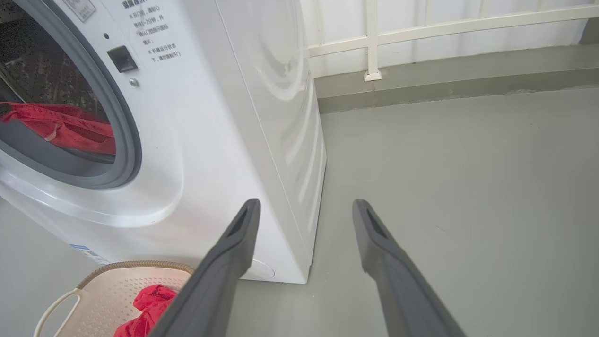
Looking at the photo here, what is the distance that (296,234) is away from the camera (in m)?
0.395

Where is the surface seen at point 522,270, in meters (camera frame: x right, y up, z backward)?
(0.392, -0.179, -0.395)

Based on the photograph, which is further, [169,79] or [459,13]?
[459,13]

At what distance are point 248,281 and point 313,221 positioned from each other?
18.9cm

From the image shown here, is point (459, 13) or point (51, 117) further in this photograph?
point (459, 13)

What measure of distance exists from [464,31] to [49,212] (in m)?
1.269

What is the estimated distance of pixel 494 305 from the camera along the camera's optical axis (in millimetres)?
369

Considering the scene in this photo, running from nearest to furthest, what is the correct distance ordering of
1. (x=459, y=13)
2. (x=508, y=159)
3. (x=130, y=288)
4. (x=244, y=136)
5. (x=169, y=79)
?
(x=169, y=79), (x=244, y=136), (x=130, y=288), (x=508, y=159), (x=459, y=13)

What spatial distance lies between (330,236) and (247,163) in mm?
354

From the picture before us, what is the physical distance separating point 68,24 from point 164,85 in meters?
0.111

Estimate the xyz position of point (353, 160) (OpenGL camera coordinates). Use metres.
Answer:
(0.163, 0.024, -0.714)

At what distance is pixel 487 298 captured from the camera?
0.380 meters

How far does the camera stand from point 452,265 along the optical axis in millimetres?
432

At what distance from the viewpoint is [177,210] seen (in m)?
0.337

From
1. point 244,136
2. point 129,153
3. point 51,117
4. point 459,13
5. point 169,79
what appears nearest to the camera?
point 169,79

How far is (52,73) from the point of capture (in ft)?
1.416

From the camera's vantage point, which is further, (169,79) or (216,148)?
(216,148)

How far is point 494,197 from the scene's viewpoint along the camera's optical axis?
1.686 ft

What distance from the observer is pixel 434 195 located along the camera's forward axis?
1.822 feet

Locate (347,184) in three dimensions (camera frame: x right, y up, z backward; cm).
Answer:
(13.2, -4.5, -64.7)

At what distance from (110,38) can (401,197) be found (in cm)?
59.3

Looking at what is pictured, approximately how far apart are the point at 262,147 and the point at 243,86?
0.073m

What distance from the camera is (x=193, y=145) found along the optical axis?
0.246 m
